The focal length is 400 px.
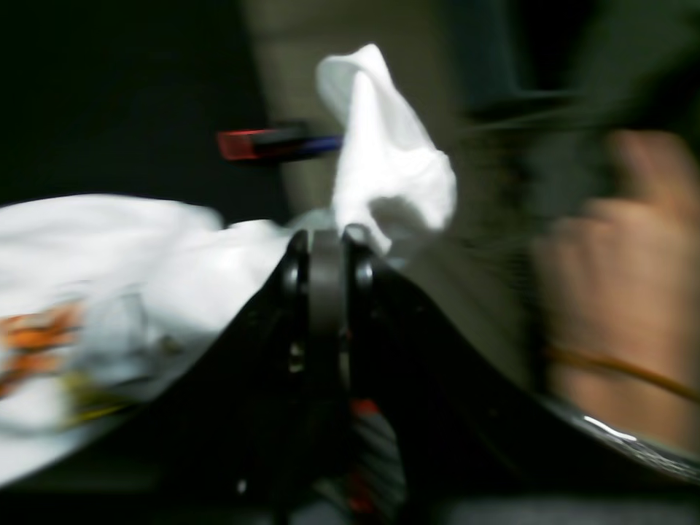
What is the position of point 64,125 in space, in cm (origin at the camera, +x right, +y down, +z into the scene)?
(-25.9, -12.4, 35.1)

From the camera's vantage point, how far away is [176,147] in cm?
40.3

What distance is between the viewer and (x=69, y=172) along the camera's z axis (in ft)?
1.156

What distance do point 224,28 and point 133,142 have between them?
166 millimetres

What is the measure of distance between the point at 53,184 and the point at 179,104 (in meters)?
0.143

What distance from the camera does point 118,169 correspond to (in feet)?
1.225

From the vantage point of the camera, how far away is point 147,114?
390 millimetres

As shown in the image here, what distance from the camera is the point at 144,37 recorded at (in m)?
0.390

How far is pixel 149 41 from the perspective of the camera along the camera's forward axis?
1.284 ft

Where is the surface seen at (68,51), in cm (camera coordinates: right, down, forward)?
(-25.8, -19.3, 35.4)

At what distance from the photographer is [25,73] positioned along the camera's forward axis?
336 mm

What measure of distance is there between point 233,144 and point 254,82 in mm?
79

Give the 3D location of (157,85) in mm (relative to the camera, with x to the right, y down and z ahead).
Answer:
(-194, -178, 396)

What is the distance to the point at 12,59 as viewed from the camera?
33.1 centimetres

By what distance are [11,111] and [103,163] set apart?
79 mm

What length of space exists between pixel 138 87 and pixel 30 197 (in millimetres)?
144

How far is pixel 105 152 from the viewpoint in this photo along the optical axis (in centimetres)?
36.9

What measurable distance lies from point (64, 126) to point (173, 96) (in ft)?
0.344
